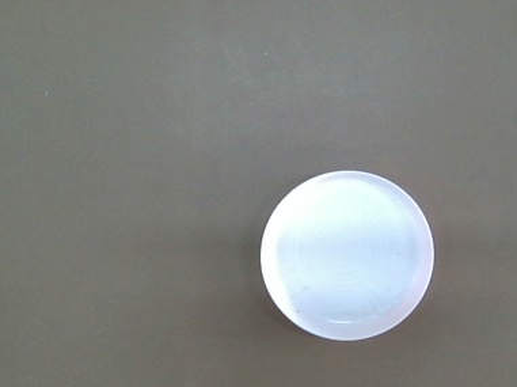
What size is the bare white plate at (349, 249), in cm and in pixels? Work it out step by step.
Real size ≈ 18.6 cm
Edges: (261, 255), (433, 255)
Size in pixels = 433 - 261 = 172 px
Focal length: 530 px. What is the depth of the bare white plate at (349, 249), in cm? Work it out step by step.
Depth = focal length × real size / size in pixels = 530 × 18.6 / 172 = 57.3 cm
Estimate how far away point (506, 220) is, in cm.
57.5
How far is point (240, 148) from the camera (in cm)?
57.0
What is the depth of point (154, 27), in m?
0.555
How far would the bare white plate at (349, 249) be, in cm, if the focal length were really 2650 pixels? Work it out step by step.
Depth = focal length × real size / size in pixels = 2650 × 18.6 / 172 = 286.6 cm
